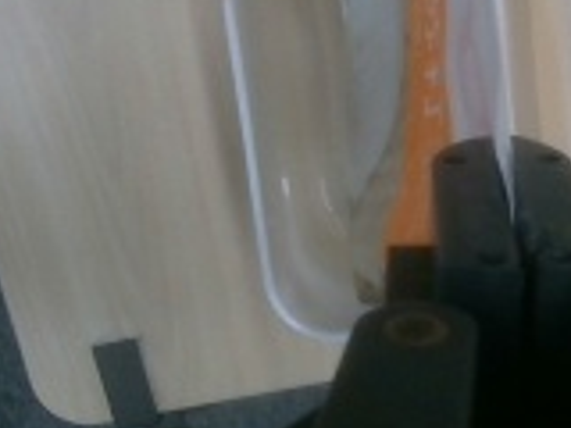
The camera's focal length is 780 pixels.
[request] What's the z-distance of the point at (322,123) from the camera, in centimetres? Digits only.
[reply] 34.0
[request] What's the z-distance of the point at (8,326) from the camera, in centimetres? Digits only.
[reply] 106.8
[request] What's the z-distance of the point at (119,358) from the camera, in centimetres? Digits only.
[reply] 38.5
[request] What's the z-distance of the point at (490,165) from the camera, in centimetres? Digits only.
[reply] 10.6
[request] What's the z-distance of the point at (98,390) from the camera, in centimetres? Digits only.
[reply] 39.3
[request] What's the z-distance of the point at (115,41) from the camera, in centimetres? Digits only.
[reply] 34.0
